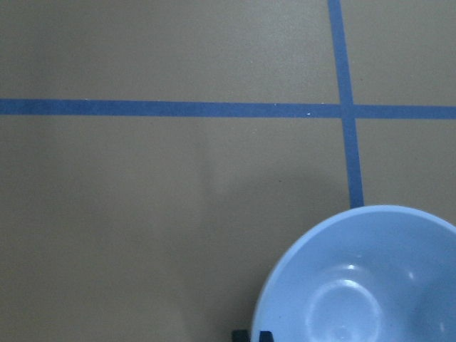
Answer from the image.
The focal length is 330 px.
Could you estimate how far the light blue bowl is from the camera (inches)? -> 7.5
